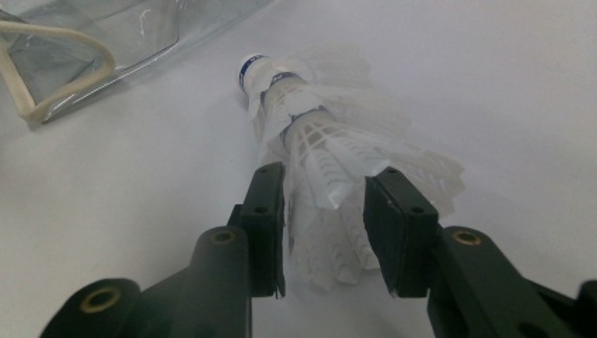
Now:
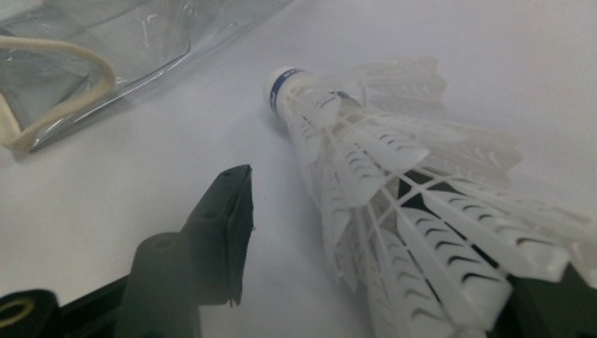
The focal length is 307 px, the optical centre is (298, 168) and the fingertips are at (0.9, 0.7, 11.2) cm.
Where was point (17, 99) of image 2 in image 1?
[32, 80]
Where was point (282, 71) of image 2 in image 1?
[250, 56]
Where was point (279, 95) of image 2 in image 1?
[246, 75]
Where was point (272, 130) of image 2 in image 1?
[242, 107]
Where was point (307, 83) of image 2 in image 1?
[268, 66]
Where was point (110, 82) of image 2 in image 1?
[111, 67]
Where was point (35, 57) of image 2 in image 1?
[50, 44]
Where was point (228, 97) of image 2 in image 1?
[209, 81]
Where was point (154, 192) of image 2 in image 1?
[143, 156]
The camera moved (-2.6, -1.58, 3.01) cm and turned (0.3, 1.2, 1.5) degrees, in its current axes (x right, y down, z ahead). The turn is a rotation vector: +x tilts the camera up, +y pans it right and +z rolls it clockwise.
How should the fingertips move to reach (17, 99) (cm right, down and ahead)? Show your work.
Match in image 1: (32, 80)
Lens distortion: small
With the camera's turn undone = (32, 80) rotated by (-0.3, -1.2, -1.5) degrees = (19, 87)
Disparity in y = 87 - 99 = -12 px
Pixels from centre = 87 - 168 = -81 px
Depth = (focal length * move down - pixels from centre * move ahead) / disparity = (307 * (-1.58) - (-81) * 3.01) / (-12) = (-485.06 - (-243.81)) / (-12) = -241.25 / (-12) = 20.1 cm
Right of the camera = (x - centre x) * depth / focal length = (17 - 298) * 20.1 / 307 = -18.4 cm
Down from the camera = (y - centre y) * depth / focal length = (99 - 168) * 20.1 / 307 = -4.5 cm
Offset = (right, down, depth) - fingertips = (-18.4, -4.5, 20.1) - (0.9, 0.7, 11.2) = (-19.3, -5.2, 8.9) cm
Between the fingers? no
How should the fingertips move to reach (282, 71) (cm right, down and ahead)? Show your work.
Match in image 1: (250, 56)
Lens distortion: small
With the camera's turn undone = (250, 56) rotated by (-0.3, -1.2, -1.5) degrees = (241, 59)
Disparity in x = 241 - 282 = -41 px
Pixels from centre = 241 - 298 = -57 px
Depth = (focal length * move right - pixels from centre * move ahead) / disparity = (307 * (-2.6) - (-57) * 3.01) / (-41) = (-798.2 - (-171.57)) / (-41) = -626.63 / (-41) = 15.3 cm
Right of the camera = (x - centre x) * depth / focal length = (282 - 298) * 15.3 / 307 = -0.8 cm
Down from the camera = (y - centre y) * depth / focal length = (71 - 168) * 15.3 / 307 = -4.8 cm
Offset = (right, down, depth) - fingertips = (-0.8, -4.8, 15.3) - (0.9, 0.7, 11.2) = (-1.7, -5.5, 4.1) cm
Between the fingers? no
